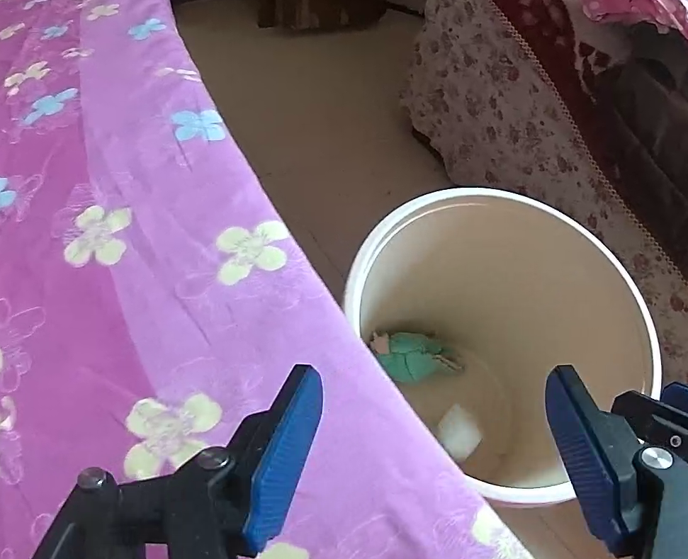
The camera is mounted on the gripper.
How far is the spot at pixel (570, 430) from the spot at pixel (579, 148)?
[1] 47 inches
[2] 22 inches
2
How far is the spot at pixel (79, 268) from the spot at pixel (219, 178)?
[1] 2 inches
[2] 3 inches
2
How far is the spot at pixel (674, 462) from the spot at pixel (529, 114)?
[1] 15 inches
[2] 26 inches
2
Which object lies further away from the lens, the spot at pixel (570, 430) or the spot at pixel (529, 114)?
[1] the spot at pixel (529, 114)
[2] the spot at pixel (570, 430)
1
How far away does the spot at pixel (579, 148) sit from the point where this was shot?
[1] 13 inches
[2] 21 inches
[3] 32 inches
2
